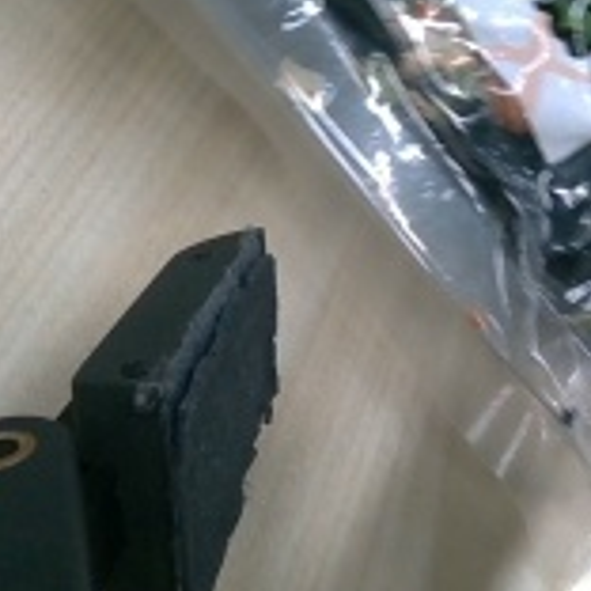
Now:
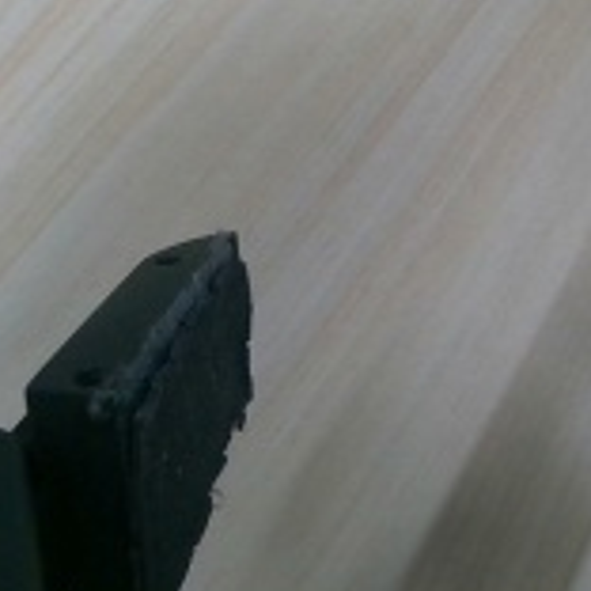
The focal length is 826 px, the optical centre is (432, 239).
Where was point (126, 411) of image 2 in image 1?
on the gripper
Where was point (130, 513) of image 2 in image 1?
on the gripper
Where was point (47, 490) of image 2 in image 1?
on the gripper
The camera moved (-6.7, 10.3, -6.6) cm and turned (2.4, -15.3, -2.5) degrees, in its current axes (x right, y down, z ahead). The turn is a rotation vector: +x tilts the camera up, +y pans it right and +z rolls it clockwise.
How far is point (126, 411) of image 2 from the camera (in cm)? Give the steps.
Match in image 1: it moves with the camera, so can't triangulate
Depth by eye ≈ 6.5 cm
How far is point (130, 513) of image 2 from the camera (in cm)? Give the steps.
Match in image 1: it moves with the camera, so can't triangulate
Depth by eye ≈ 6.5 cm
